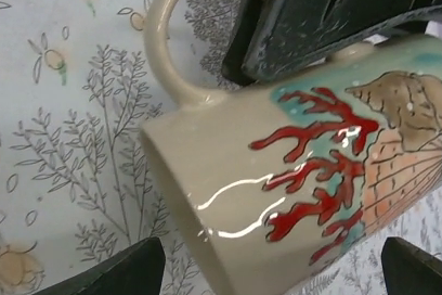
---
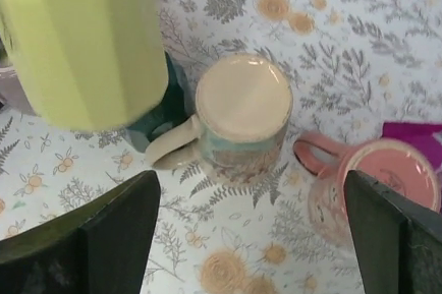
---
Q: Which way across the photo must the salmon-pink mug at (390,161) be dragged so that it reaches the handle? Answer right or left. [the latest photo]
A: Left
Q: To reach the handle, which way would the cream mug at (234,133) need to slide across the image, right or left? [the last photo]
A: Right
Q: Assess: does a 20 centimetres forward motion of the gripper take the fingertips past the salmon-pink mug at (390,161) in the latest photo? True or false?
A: True
